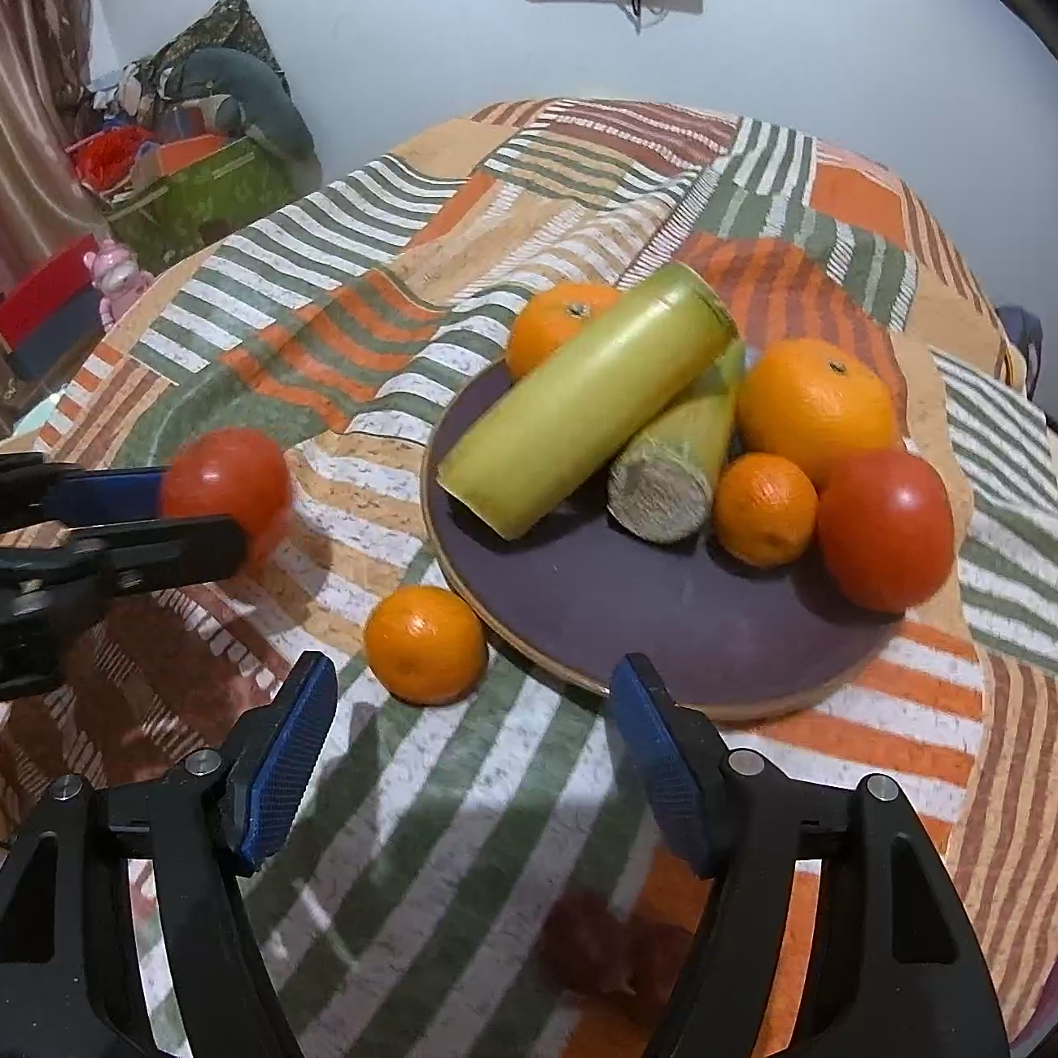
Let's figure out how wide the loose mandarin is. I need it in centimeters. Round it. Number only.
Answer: 3
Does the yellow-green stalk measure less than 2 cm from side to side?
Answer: No
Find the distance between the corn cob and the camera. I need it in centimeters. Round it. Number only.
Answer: 14
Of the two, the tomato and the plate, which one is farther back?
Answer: plate
